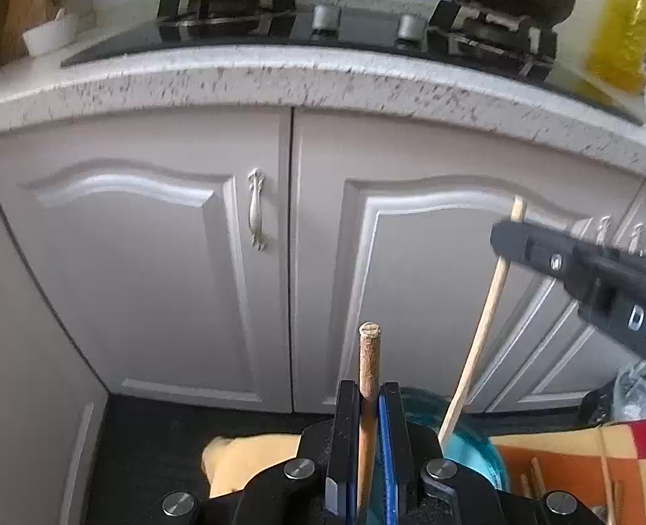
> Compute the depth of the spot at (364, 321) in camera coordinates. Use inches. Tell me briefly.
The depth of the spot at (364, 321) is 22.7 inches.
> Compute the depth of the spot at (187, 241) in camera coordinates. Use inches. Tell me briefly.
The depth of the spot at (187, 241) is 18.8 inches.
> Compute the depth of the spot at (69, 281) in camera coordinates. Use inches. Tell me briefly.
The depth of the spot at (69, 281) is 21.0 inches.
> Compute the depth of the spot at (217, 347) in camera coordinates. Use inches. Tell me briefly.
The depth of the spot at (217, 347) is 25.0 inches.
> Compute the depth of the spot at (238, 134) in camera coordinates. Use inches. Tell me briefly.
The depth of the spot at (238, 134) is 14.8 inches.
